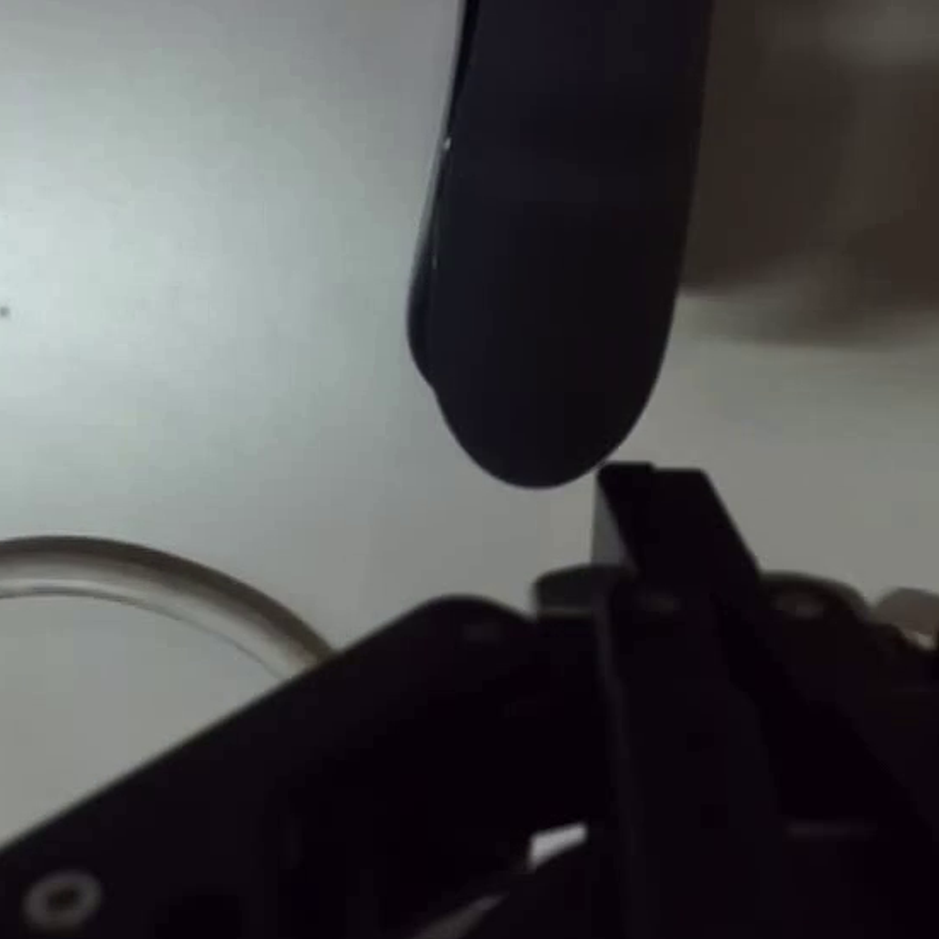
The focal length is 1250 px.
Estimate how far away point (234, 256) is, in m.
0.241
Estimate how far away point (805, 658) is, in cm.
11.8
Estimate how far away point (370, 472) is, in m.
0.257
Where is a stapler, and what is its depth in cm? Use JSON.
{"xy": [573, 183], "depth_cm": 17.1}
